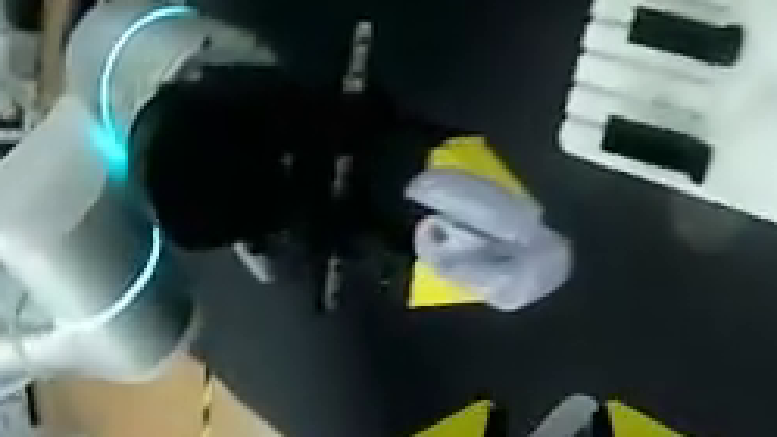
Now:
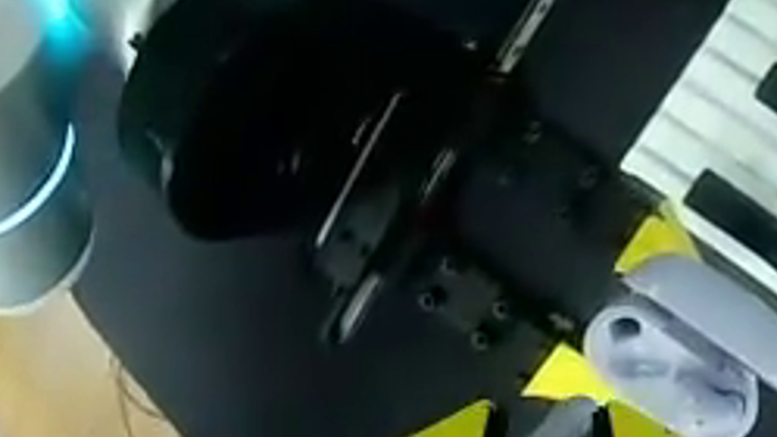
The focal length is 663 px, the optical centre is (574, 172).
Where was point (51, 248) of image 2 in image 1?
[161, 314]
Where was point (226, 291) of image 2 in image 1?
[325, 340]
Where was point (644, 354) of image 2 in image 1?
[452, 247]
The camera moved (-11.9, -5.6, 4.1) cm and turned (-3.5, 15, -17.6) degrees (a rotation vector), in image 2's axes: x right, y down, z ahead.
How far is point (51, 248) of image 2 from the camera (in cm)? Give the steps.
Match in image 1: (161, 314)
Lens distortion: too large to triangulate
Depth: about 23.2 cm
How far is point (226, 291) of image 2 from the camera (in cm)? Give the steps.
Match in image 1: (325, 340)
Lens distortion: too large to triangulate
Depth: about 38.5 cm
